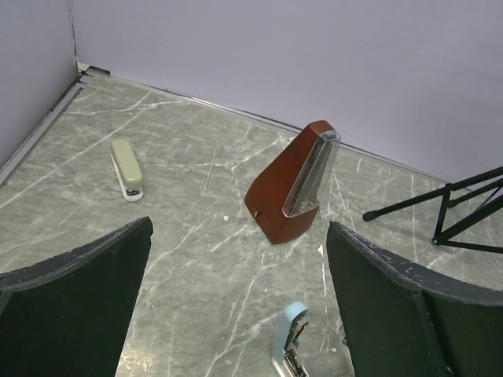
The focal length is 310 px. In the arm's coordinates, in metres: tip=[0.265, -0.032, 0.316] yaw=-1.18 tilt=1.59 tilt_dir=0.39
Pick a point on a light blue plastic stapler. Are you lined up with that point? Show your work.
Light blue plastic stapler: at (287, 364)
Where the gripper would land if lowered straight down: (163, 360)
Offset right in the image ≈ 0.160 m
Offset up in the image ≈ 0.004 m
Image right, in the arm's axes = (cos(yaw), sin(yaw)) = (cos(-1.18), sin(-1.18)) = (0.381, -0.925)
Image up, in the arm's axes = (-sin(yaw), cos(yaw)) = (0.925, 0.381)
Move = offset right × image right + offset up × image up = 0.160 × (0.381, -0.925) + 0.004 × (0.925, 0.381) = (0.065, -0.146) m
Target = tip + move = (0.265, -0.032) + (0.065, -0.146) = (0.330, -0.178) m
Length of the move = √(0.065² + (-0.146)²) = 0.160 m
Lined up (within 0.02 m)? 0.160 ≥ 0.02, so no
